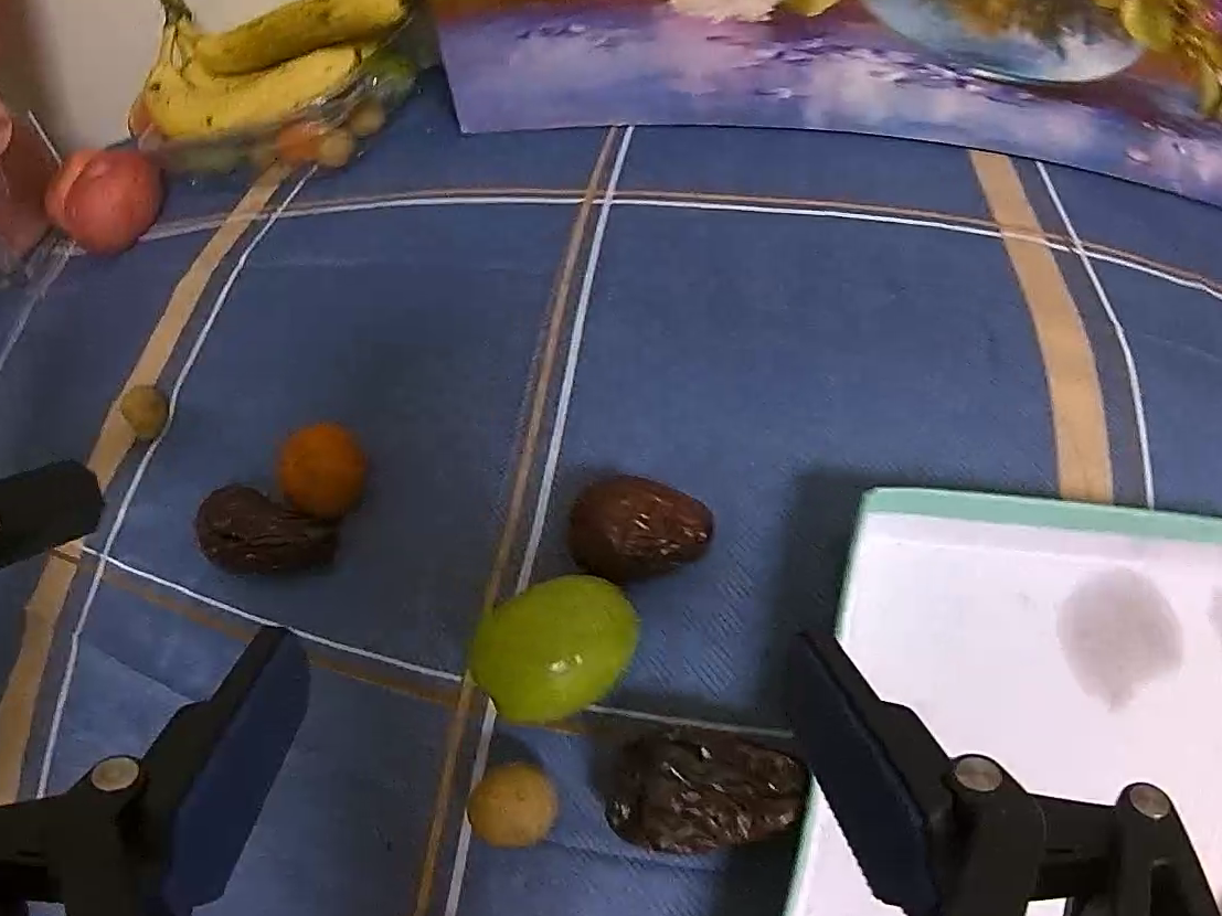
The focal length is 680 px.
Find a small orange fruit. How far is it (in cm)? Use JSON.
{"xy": [318, 458], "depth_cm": 23.7}
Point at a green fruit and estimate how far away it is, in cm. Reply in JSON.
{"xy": [544, 652], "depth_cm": 17.8}
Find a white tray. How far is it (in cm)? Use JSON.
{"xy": [1096, 648], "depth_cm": 16.1}
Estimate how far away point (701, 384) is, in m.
0.24
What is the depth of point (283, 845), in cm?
19.1
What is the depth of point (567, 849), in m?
0.18
